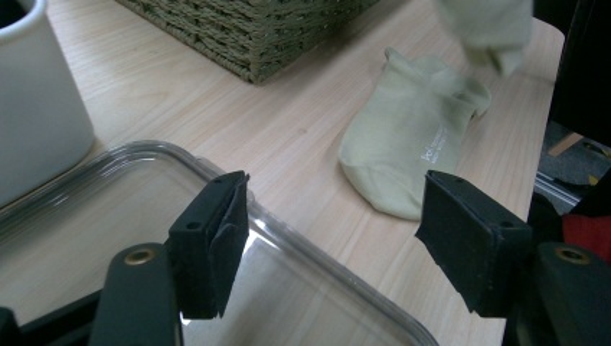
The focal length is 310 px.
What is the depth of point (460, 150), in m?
0.23
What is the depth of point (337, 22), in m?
0.28
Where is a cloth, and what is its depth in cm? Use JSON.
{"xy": [404, 133], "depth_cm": 22.6}
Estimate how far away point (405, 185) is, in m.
0.19
